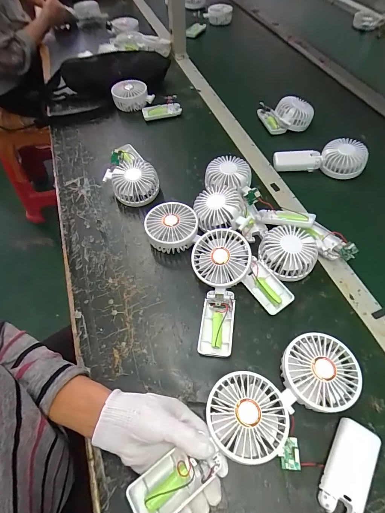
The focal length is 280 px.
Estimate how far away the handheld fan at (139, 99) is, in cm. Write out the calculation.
Opposite edges: (111, 87), (179, 115)
Actual span ≈ 18.4 cm
Apparent span = √((179 - 111)² + (115 - 87)²) = 74 px
Distance = focal length · actual span / apparent span = 280 · 18.4 / 74 = 69.6 cm
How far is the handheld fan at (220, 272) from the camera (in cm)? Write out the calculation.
Opposite edges: (225, 227), (206, 356)
Actual span ≈ 18.4 cm
Apparent span = √((225 - 206)² + (356 - 227)²) = 130 px
Distance = focal length · actual span / apparent span = 280 · 18.4 / 130 = 39.6 cm
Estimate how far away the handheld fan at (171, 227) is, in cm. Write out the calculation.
Opposite edges: (144, 227), (198, 227)
Actual span ≈ 9.2 cm
Apparent span = 198 - 144 = 54 px
Distance = focal length · actual span / apparent span = 280 · 9.2 / 54 = 47.7 cm
